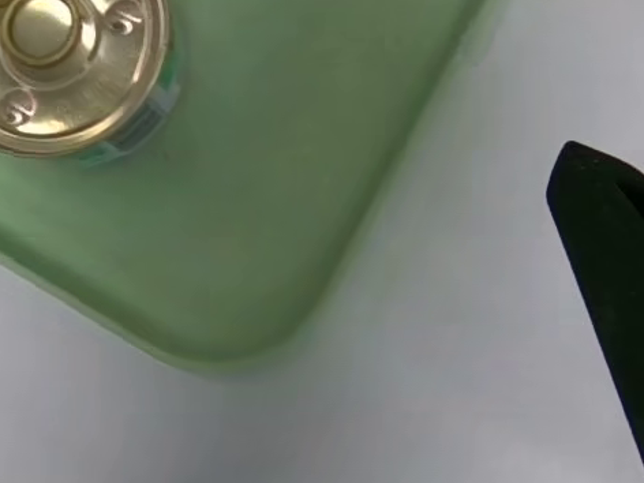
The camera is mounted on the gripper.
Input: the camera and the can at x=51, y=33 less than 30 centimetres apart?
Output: yes
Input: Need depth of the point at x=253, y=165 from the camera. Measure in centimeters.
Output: approx. 25.1 centimetres
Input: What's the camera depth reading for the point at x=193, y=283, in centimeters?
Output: approx. 25.0 centimetres
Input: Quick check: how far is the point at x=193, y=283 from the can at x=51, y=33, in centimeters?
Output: approx. 8.0 centimetres
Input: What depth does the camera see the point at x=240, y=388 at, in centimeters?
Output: approx. 24.9 centimetres
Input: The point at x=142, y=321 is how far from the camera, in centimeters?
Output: approx. 25.0 centimetres
